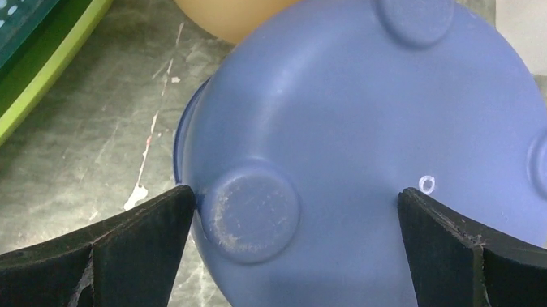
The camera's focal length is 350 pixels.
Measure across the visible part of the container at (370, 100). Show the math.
Physical size ≈ 17.6 cm
Opposite edges: (220, 288), (509, 45)
Apparent size = √((509 - 220)² + (288 - 45)²) = 378 px
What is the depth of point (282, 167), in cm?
13.6
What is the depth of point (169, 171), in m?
0.376
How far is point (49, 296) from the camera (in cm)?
6.8
